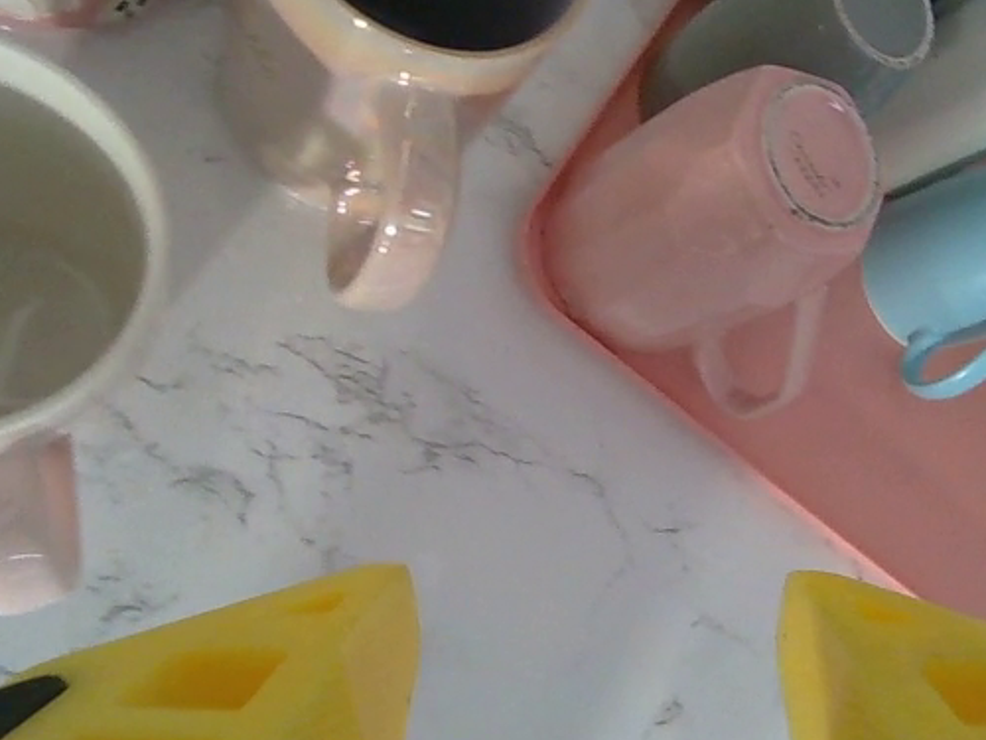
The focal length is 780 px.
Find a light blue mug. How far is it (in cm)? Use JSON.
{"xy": [969, 253], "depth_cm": 34.4}
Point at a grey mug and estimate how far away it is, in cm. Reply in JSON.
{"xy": [813, 16], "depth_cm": 26.5}
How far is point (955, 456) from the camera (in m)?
0.403
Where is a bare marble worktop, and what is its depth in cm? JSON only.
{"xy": [557, 470], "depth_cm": 30.0}
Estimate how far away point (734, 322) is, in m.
0.273
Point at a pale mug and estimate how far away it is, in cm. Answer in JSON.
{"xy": [24, 273], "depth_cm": 22.4}
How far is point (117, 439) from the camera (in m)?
0.234
